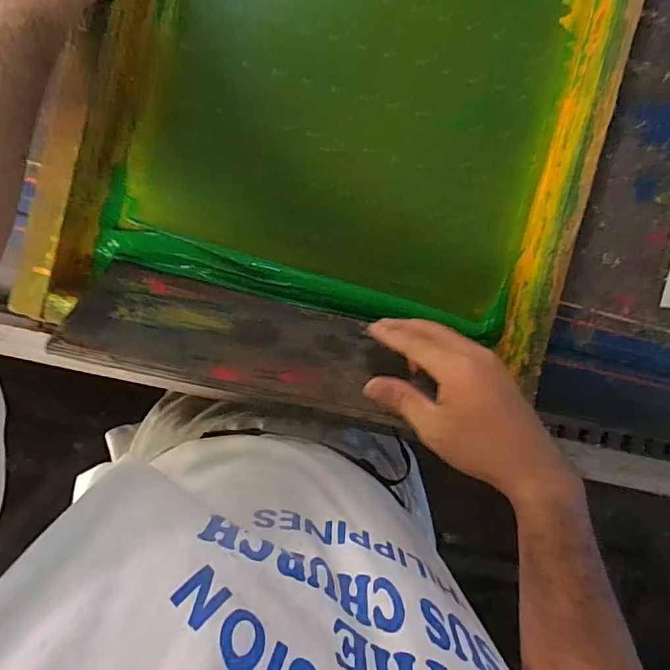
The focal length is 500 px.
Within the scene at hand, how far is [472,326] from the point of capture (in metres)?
0.517

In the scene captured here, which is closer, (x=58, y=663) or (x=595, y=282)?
(x=58, y=663)

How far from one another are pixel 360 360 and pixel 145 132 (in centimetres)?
29.6

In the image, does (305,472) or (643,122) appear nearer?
(305,472)

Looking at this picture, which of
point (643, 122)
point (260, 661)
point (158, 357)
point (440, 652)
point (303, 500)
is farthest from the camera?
point (643, 122)

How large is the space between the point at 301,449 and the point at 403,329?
0.133m

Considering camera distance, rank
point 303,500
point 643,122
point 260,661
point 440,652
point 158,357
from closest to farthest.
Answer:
point 260,661, point 440,652, point 303,500, point 158,357, point 643,122

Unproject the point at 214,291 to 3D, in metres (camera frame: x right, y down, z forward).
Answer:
(-0.116, -0.041, 0.477)

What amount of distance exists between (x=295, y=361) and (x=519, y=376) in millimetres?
227

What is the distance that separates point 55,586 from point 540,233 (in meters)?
0.493

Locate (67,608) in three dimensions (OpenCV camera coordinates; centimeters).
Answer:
(-10.6, 10.8, 19.7)

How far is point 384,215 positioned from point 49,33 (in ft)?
1.016

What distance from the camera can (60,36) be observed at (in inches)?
13.92

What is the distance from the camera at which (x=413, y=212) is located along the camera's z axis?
50.6cm

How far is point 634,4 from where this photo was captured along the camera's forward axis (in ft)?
1.521

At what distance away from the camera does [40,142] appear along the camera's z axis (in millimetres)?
418

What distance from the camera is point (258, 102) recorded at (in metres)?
0.485

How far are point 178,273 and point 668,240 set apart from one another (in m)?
0.522

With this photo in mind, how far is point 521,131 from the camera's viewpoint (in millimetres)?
514

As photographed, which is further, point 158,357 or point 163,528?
point 158,357

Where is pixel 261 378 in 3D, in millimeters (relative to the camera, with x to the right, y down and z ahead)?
(-62, 37, 422)

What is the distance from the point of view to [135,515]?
26.7 cm

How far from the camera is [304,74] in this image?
48.7cm
